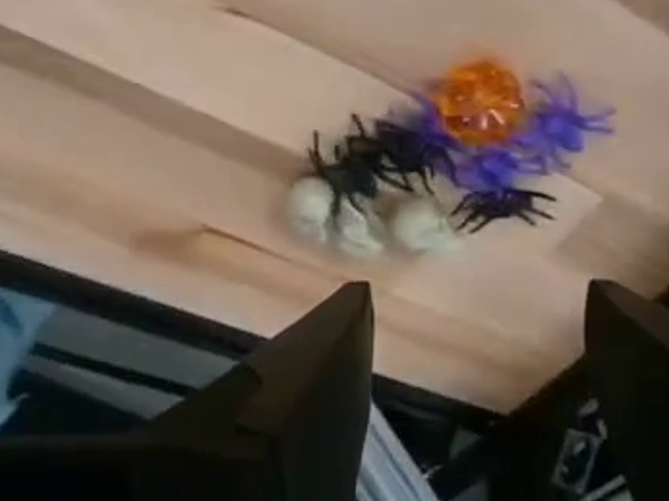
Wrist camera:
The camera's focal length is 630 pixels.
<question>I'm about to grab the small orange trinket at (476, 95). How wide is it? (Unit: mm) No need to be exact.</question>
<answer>23 millimeters</answer>
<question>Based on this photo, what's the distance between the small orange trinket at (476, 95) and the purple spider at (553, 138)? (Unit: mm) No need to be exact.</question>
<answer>28 millimeters</answer>
